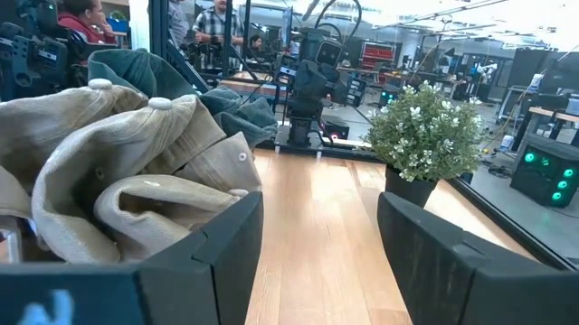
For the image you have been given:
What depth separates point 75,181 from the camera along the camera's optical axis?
172mm

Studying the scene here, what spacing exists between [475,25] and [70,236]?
4.805 meters

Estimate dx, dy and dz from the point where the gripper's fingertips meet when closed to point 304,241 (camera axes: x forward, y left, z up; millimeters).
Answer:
(302, -14, -90)

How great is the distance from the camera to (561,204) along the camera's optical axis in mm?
2966

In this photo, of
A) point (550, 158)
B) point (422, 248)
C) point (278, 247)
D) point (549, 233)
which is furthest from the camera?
point (550, 158)

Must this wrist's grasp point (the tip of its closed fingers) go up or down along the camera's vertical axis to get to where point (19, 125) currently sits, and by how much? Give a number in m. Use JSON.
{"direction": "up", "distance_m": 0.044}

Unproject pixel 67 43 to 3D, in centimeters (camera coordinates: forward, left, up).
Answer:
(76.9, 57.6, 31.4)

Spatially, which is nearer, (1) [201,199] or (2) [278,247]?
(1) [201,199]

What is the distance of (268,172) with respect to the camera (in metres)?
0.621

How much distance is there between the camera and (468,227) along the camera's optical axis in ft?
1.652

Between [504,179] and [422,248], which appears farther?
[504,179]

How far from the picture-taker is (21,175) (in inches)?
8.18

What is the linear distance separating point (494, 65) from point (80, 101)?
4.816 meters

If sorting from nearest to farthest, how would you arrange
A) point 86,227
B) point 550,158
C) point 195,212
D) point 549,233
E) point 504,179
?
point 86,227
point 195,212
point 549,233
point 550,158
point 504,179

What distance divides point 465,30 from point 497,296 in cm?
478.3

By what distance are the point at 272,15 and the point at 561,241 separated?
12.028 feet

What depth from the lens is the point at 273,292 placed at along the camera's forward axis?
1.041 ft

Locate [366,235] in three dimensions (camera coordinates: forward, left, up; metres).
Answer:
(0.446, -0.121, -0.109)

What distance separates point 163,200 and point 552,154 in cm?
388.1

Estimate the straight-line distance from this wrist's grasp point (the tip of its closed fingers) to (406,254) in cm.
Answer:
3.5

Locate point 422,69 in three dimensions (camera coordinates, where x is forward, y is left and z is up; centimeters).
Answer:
(410.6, -189.1, 130.5)

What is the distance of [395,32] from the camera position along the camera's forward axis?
4013 millimetres

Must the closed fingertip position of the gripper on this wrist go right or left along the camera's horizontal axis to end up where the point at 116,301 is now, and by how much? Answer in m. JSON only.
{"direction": "left", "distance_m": 0.032}

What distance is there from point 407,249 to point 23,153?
0.253m

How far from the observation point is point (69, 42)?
774 millimetres

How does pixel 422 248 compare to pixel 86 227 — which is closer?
pixel 422 248

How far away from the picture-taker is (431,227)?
7.6 centimetres
